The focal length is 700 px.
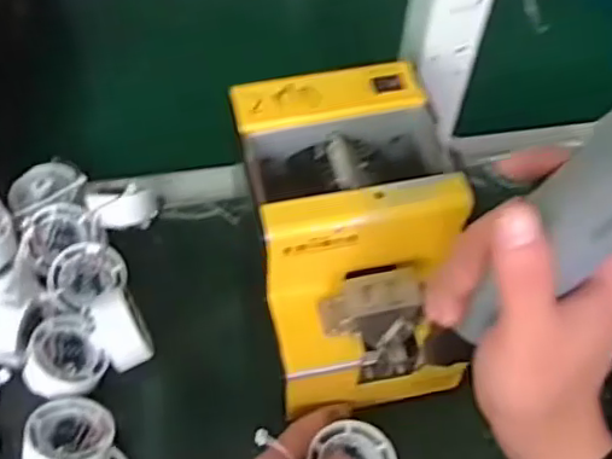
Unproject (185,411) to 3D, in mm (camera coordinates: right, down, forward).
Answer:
(-86, 129, 494)

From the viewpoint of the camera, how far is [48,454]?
41.9 cm

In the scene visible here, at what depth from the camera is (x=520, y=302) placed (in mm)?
273

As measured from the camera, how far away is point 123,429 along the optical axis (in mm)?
470

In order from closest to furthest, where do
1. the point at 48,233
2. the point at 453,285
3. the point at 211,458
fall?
the point at 453,285 → the point at 211,458 → the point at 48,233

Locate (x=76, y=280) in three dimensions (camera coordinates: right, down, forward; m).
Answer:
(-0.167, 0.037, 0.502)

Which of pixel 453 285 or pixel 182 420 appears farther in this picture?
pixel 182 420

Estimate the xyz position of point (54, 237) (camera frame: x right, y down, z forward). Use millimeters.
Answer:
(-190, 6, 521)

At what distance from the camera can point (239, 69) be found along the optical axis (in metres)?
0.751

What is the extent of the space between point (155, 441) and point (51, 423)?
71 millimetres

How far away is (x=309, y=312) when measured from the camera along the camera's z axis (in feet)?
1.424

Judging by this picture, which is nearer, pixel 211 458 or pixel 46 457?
pixel 46 457

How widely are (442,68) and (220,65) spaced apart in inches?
12.09

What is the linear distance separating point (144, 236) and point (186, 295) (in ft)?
0.195

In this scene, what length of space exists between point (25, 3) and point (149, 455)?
1.691 feet

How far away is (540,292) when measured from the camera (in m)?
0.274

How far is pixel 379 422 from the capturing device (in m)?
0.456

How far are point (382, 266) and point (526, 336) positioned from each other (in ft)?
0.588

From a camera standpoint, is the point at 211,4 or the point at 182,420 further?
the point at 211,4

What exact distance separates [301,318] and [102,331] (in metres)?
0.135

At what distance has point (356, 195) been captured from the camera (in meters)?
0.405

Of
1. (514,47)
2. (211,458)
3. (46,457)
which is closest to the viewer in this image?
(46,457)

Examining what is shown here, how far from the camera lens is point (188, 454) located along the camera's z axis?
1.551 feet
